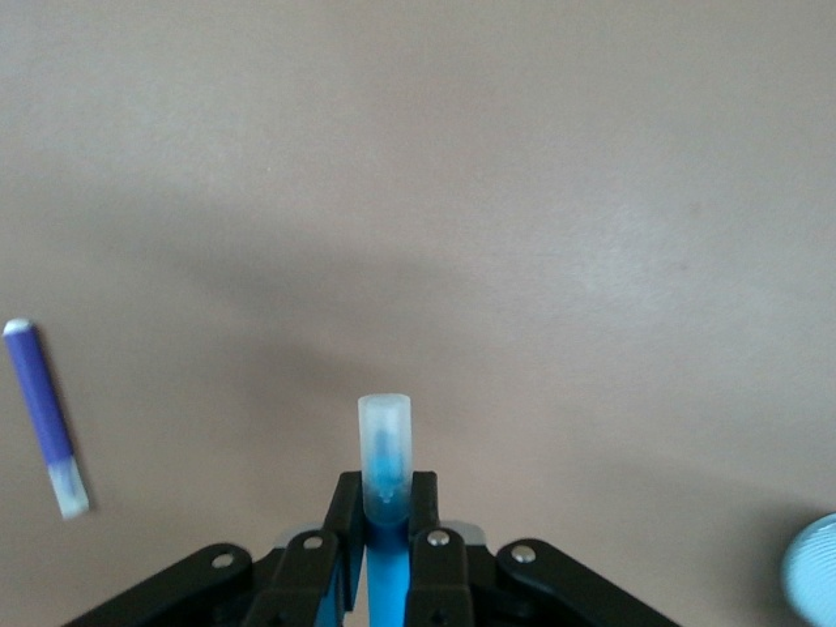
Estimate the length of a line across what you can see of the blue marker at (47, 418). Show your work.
Real size ≈ 13.7 cm
Edge pixels: (15, 319), (78, 514)
Size in the image = sqrt((78 - 15)^2 + (514 - 319)^2) = 205 px
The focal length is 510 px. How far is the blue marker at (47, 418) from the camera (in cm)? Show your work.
Distance = focal length * real size / size in the image = 510 * 13.7 / 205 = 34.1 cm
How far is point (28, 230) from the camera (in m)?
0.33
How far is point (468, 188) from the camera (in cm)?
30.7
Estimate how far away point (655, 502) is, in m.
0.32
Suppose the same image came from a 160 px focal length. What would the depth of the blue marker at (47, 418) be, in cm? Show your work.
Distance = focal length * real size / size in the image = 160 * 13.7 / 205 = 10.7 cm
